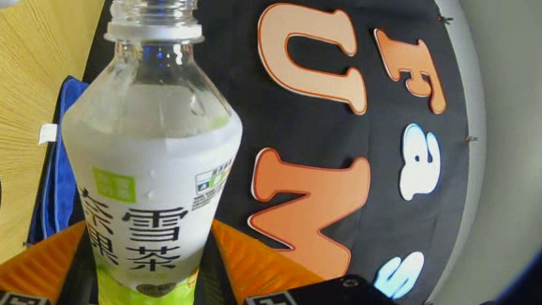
From the camera, how far is point x=110, y=181? I need it in centimetres. Leave out the unit. 7.0
Farther one, point x=302, y=98 or point x=195, y=92? point x=302, y=98
camera to point x=108, y=115 distance pls
I need it in centimetres. Leave out the unit. 6.8
Give me the depth of point x=326, y=248. I need it in centimetres. Leave out the unit. 66.8
Depth to point x=308, y=78, please. I need it in centimetres. Leave out the unit. 68.4
what depth is point x=73, y=245 at
I need it in centimetres. Leave out the unit. 9.9
